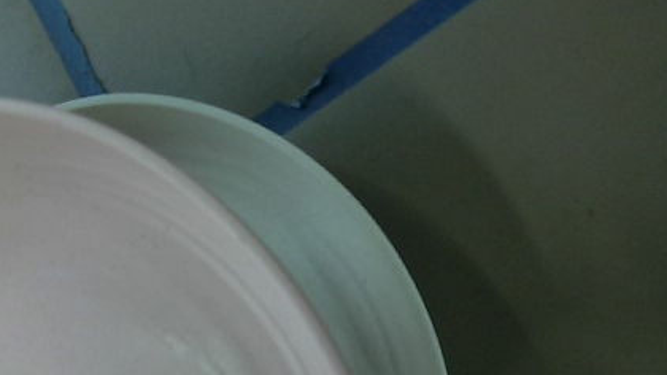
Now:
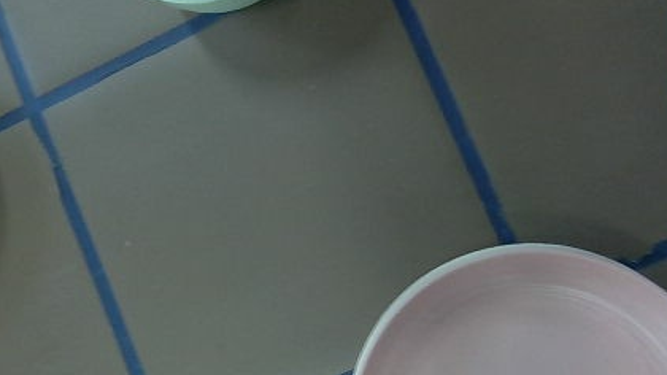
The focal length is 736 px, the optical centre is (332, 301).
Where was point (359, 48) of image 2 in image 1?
out of view
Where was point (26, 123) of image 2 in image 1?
out of view
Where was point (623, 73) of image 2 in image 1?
out of view
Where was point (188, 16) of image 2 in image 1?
out of view
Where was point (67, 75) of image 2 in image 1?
out of view
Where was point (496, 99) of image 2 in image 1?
out of view
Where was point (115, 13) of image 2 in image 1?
out of view
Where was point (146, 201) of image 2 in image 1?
out of view
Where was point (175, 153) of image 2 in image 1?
out of view
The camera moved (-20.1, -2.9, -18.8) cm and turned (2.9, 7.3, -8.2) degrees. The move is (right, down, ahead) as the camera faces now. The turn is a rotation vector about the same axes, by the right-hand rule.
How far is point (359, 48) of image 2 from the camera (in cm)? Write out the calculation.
In image 1: out of view, so can't triangulate
Estimated depth ≈ 44.7 cm
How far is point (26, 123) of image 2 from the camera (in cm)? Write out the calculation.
In image 1: out of view, so can't triangulate
Estimated depth ≈ 48.6 cm
